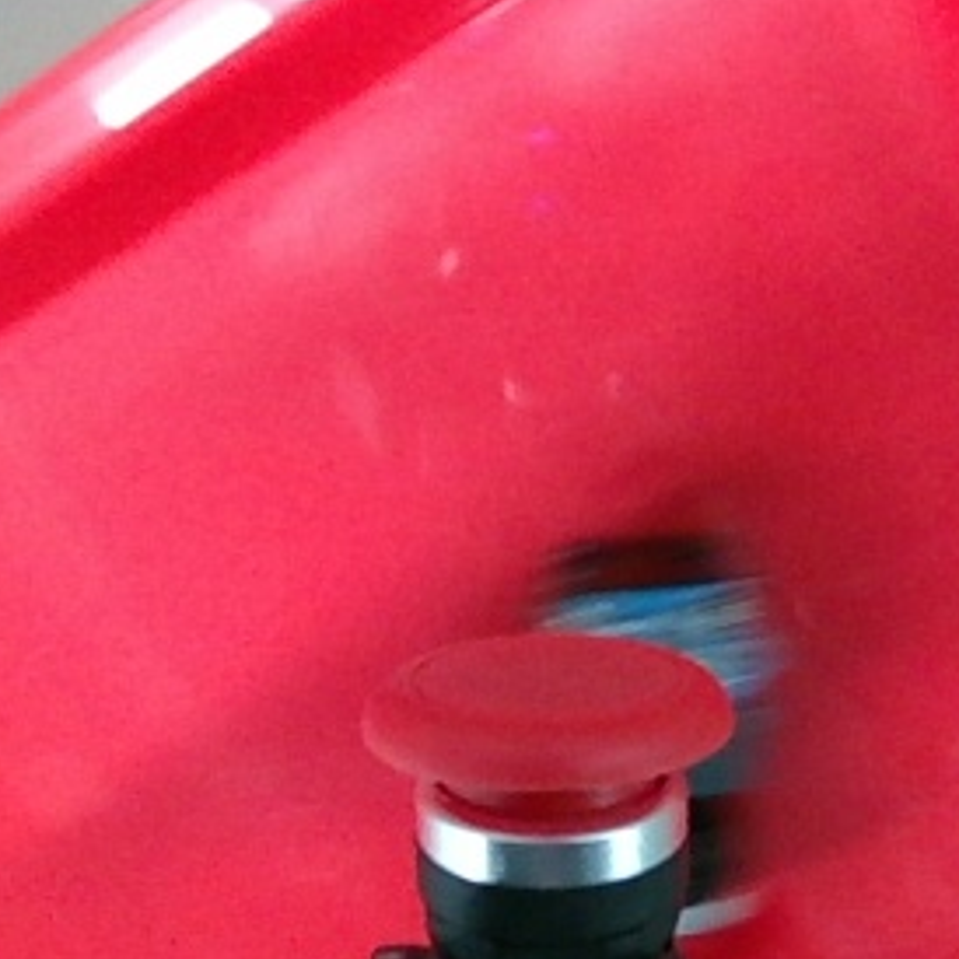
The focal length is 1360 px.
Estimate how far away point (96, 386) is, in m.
0.229
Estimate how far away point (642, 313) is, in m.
0.231
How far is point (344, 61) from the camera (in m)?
0.210
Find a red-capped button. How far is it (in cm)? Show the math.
Position in the image: (519, 712)
Edges: (365, 714), (733, 714)
Apparent span = 733 − 365 = 368 px
Physical span ≈ 4.2 cm
Distance = focal length × physical span ÷ apparent span = 1360 × 4.2 ÷ 368 = 15.5 cm
